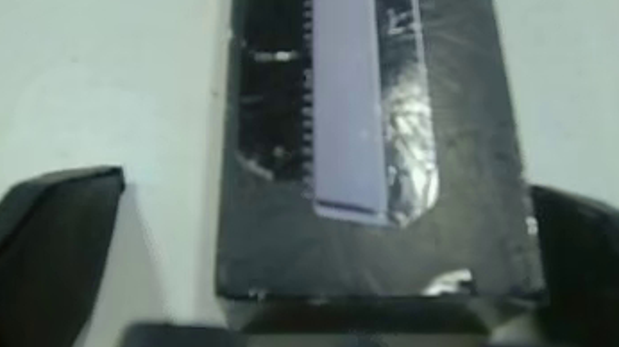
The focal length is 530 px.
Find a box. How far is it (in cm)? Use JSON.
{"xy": [378, 211], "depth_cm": 8.8}
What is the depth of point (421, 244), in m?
0.09
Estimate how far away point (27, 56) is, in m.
0.14
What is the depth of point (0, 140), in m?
0.12
